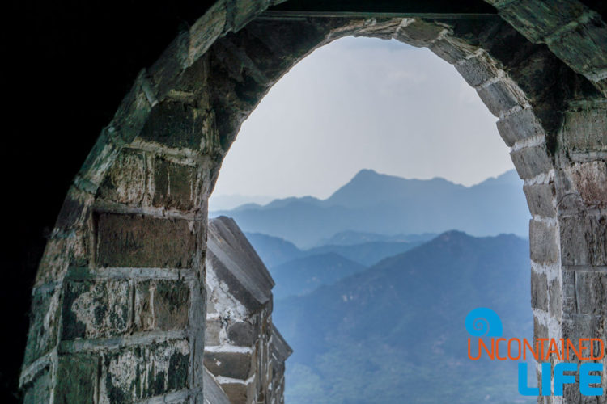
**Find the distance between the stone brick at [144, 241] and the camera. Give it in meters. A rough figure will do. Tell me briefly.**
Looks like 2.5 meters.

